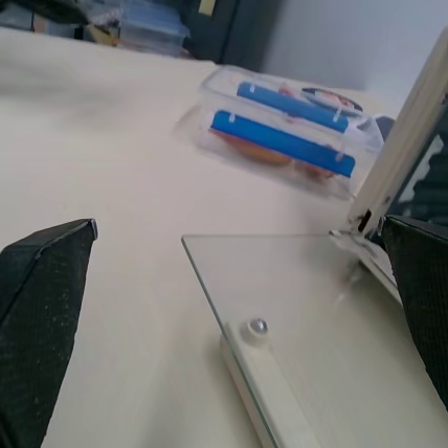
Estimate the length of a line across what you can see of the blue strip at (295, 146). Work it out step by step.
Actual span ≈ 14.8 cm
Edge pixels: (214, 117), (352, 167)
Apparent span = sqrt((352 - 214)^2 + (167 - 117)^2) = 147 px
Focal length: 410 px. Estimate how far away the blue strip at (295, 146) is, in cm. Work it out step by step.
Distance from the camera = focal length * actual span / apparent span = 410 * 14.8 / 147 = 41.3 cm
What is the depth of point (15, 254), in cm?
7.1
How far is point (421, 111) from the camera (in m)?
0.272
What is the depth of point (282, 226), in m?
0.360
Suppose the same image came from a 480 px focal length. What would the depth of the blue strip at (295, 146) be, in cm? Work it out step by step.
Distance from the camera = focal length * actual span / apparent span = 480 * 14.8 / 147 = 48.3 cm
